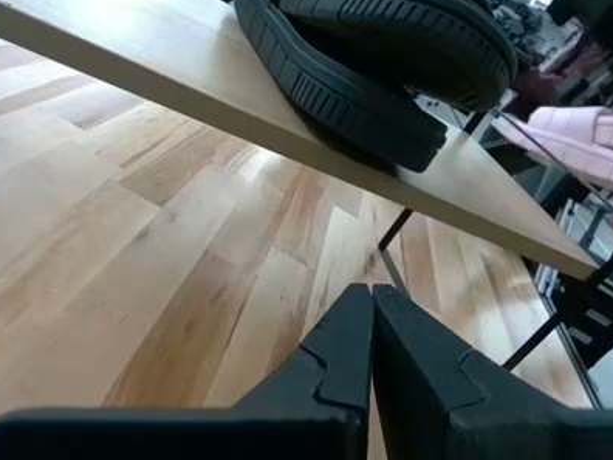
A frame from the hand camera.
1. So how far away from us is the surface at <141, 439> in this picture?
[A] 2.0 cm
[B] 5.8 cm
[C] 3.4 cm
[C] 3.4 cm
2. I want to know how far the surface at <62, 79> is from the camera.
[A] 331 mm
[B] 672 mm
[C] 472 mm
[C] 472 mm
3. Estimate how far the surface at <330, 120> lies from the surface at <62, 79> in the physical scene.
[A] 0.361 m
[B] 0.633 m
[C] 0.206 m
[A] 0.361 m
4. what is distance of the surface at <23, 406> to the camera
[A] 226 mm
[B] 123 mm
[A] 226 mm
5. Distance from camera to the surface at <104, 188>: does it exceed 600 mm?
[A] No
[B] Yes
[A] No
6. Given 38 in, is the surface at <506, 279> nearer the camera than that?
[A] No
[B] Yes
[B] Yes
